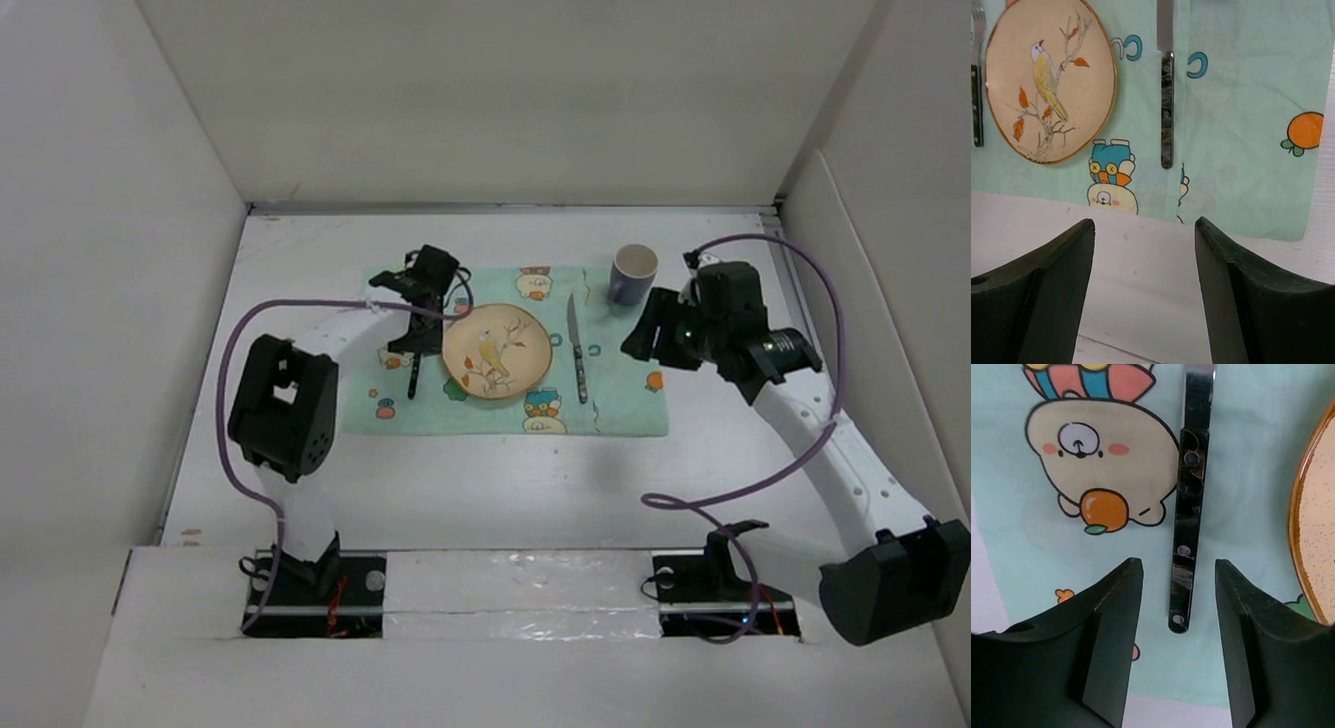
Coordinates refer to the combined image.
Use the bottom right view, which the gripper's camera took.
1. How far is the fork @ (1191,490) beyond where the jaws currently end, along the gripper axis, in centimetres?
It's 2.7 cm.
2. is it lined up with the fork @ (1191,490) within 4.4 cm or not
yes
